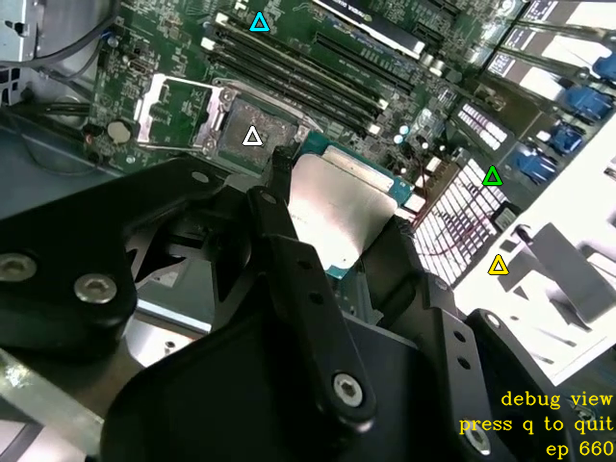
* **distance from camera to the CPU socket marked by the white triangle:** 34.1 cm
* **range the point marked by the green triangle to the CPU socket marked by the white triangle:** 19.9 cm
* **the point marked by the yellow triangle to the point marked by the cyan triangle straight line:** 24.7 cm
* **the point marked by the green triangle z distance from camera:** 27.2 cm
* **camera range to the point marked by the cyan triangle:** 29.5 cm
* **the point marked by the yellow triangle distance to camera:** 22.7 cm
